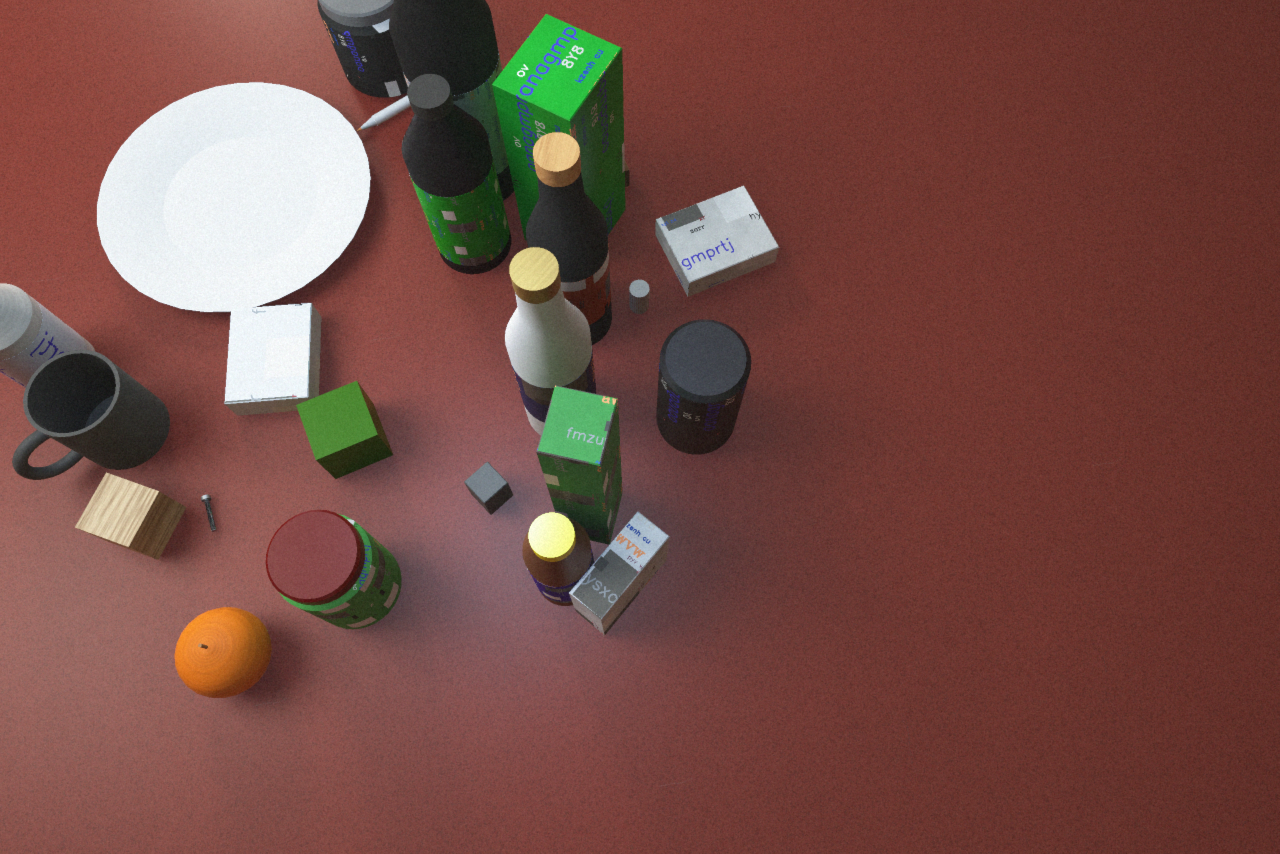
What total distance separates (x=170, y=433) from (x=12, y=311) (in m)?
0.14

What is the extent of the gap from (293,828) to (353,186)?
534 millimetres

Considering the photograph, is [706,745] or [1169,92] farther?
[1169,92]

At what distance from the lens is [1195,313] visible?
0.81m

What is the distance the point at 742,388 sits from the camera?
662 mm

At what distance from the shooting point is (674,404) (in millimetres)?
677

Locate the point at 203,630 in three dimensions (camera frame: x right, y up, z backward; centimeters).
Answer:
(-30.9, -14.4, -65.6)

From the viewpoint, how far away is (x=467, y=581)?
727 mm

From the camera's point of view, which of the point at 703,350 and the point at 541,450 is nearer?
the point at 541,450

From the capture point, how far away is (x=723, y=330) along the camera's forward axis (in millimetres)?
669

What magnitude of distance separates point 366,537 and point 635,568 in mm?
189

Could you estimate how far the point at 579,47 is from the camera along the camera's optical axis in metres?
0.66

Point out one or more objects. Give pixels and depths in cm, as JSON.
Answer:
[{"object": "bottle", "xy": [572, 230], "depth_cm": 64.4}, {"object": "block", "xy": [344, 430], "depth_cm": 71.7}]

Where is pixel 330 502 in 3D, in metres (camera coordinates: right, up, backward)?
(-0.251, -0.061, -0.749)

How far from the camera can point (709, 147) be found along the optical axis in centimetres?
87.0

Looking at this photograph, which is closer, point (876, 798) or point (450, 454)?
point (876, 798)

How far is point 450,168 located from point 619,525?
30.3 centimetres

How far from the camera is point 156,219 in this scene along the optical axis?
2.735 ft
